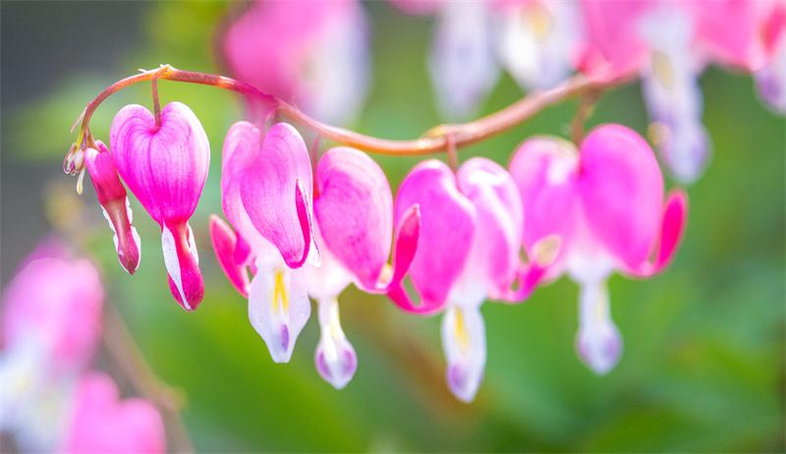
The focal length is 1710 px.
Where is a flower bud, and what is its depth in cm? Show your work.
Location: (114, 205)
Opposite edges: (96, 142), (135, 270)
Apparent span = sqrt((135 - 96)^2 + (270 - 142)^2) = 134 px
True span ≈ 1.4 cm
Distance = focal length * true span / apparent span = 1710 * 1.4 / 134 = 17.9 cm
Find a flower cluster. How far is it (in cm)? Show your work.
Location: (365, 220)
Opposite edges: (100, 200), (670, 250)
Apparent span = sqrt((670 - 100)^2 + (250 - 200)^2) = 572 px
True span ≈ 6.9 cm
Distance = focal length * true span / apparent span = 1710 * 6.9 / 572 = 20.6 cm
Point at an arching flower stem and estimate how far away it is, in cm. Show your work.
Location: (360, 140)
Opposite edges: (88, 104), (623, 81)
Apparent span = sqrt((623 - 88)^2 + (104 - 81)^2) = 535 px
True span ≈ 6.7 cm
Distance = focal length * true span / apparent span = 1710 * 6.7 / 535 = 21.4 cm
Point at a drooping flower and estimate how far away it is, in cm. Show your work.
Location: (598, 221)
Opposite edges: (587, 137), (614, 365)
Apparent span = sqrt((614 - 587)^2 + (365 - 137)^2) = 230 px
True span ≈ 3.0 cm
Distance = focal length * true span / apparent span = 1710 * 3.0 / 230 = 22.3 cm
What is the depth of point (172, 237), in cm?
18.7
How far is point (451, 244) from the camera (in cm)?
20.6
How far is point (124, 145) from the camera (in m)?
0.186
